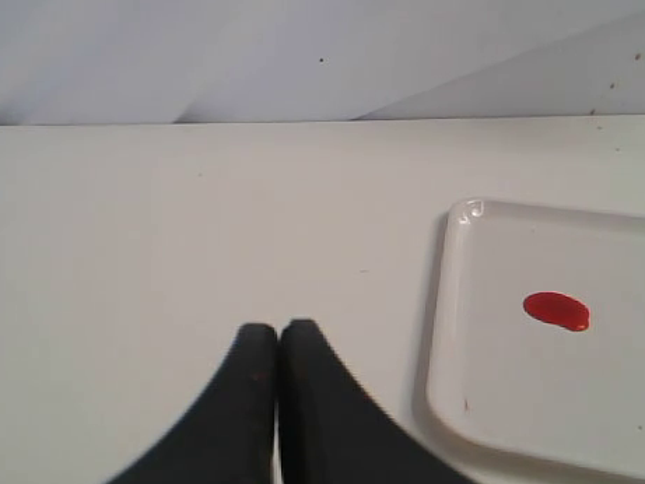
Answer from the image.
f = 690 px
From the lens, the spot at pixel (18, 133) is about twenty-seven inches away.
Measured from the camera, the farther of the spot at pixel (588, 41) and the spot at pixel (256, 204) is the spot at pixel (588, 41).
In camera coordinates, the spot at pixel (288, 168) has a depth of twenty-five inches.
